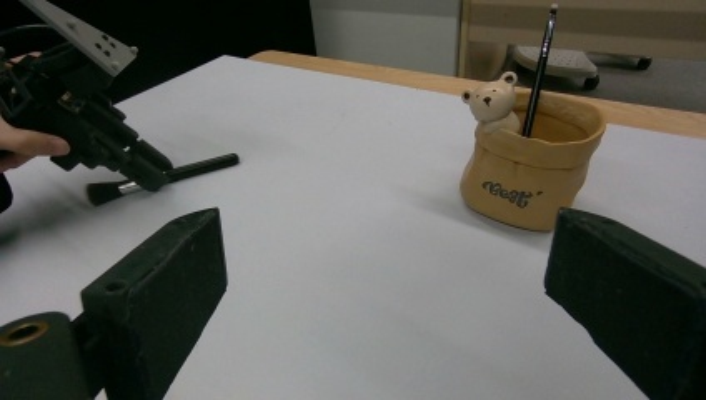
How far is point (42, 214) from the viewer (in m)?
0.35

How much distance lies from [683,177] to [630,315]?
304 millimetres

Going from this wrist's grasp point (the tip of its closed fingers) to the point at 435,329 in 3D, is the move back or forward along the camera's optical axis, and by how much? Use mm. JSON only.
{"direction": "forward", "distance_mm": 102}

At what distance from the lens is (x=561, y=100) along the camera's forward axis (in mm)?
253

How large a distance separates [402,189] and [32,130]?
296 mm

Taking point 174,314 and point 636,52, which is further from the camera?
point 636,52

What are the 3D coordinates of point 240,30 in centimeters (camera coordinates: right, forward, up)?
(-42.2, 136.1, 63.7)

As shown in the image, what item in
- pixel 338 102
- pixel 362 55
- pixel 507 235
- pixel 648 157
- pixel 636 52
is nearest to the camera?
pixel 507 235

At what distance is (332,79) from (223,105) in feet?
0.52

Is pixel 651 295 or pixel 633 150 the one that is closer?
pixel 651 295

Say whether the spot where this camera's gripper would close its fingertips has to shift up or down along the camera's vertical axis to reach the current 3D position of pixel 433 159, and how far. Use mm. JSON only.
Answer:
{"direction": "up", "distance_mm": 45}

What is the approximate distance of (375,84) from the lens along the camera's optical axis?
0.50m

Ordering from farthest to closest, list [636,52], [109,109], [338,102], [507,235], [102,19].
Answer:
1. [636,52]
2. [102,19]
3. [338,102]
4. [109,109]
5. [507,235]

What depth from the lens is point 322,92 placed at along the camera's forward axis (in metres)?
0.50

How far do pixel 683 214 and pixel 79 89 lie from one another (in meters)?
0.47

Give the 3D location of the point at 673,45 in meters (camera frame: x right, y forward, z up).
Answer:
(0.974, 1.092, 0.466)

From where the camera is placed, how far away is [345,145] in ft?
1.26

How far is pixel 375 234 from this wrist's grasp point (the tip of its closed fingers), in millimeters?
168

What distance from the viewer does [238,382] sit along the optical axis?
0.668 ft

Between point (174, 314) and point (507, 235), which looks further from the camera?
point (507, 235)

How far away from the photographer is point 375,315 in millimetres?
226

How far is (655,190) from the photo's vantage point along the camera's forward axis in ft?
0.92

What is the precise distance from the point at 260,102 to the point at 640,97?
5.774ft

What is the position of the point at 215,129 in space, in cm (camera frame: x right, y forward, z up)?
(-17.0, 44.9, 8.8)

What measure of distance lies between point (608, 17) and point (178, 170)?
136.7 cm

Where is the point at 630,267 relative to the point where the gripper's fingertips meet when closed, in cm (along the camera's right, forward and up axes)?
(4.6, -4.2, -0.7)

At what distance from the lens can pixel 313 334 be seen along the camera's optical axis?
0.22 metres
